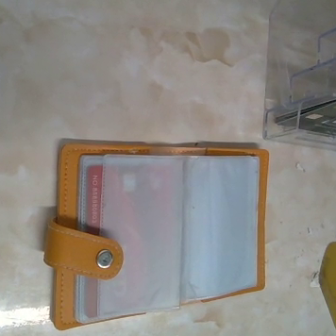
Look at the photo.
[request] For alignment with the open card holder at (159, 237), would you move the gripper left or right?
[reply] right
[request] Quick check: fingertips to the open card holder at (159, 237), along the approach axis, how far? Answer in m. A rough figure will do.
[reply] 0.11 meters
